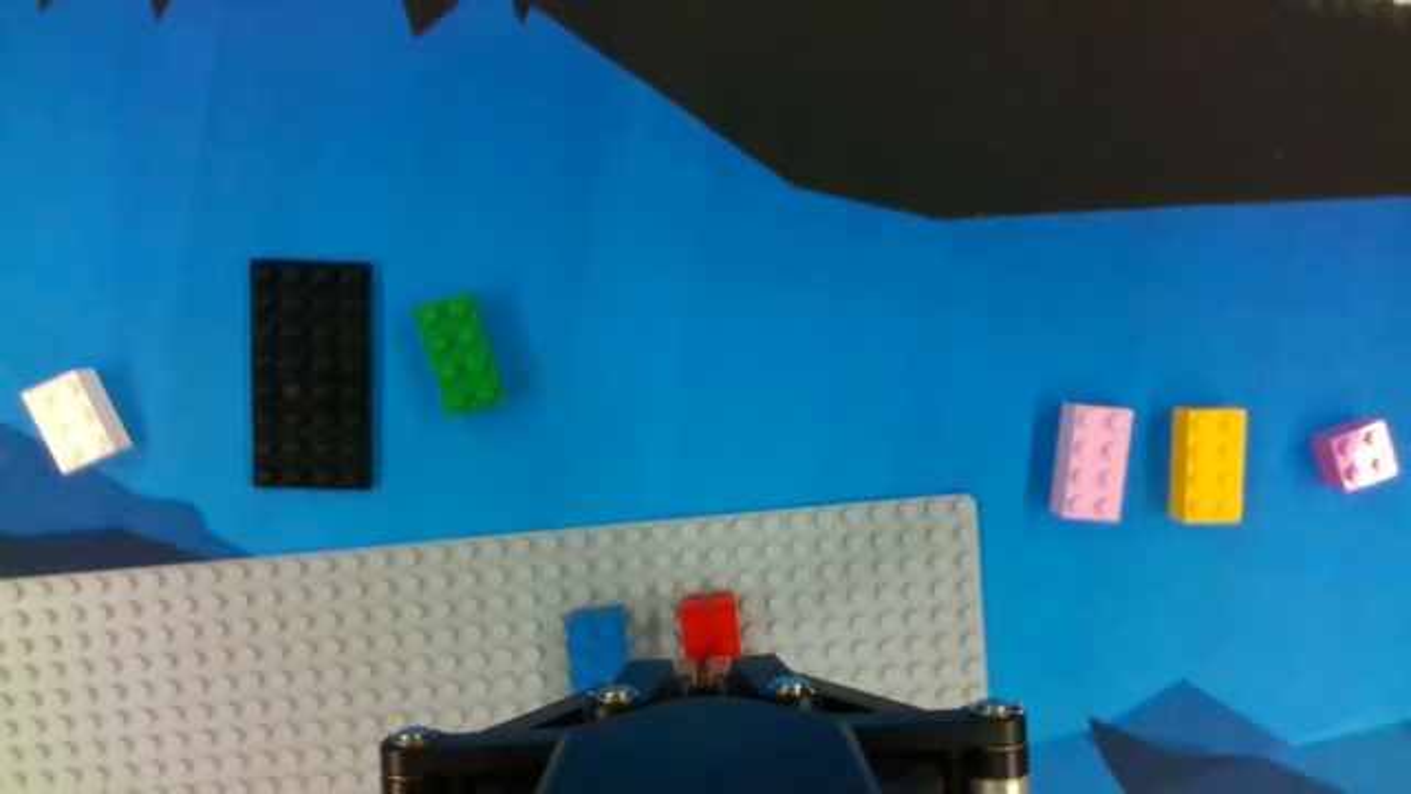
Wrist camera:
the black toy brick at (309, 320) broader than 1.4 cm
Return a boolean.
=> true
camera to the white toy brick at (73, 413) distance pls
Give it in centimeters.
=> approx. 27.4 cm
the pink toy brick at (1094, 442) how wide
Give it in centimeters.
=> approx. 2.0 cm
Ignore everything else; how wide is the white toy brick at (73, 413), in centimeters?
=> approx. 1.9 cm
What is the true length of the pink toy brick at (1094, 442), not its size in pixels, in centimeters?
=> approx. 3.2 cm
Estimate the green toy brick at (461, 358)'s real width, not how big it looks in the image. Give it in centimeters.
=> approx. 1.7 cm
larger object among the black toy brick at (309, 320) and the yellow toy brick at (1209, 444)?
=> the black toy brick
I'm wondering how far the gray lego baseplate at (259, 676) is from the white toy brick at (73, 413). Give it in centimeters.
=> approx. 8.9 cm
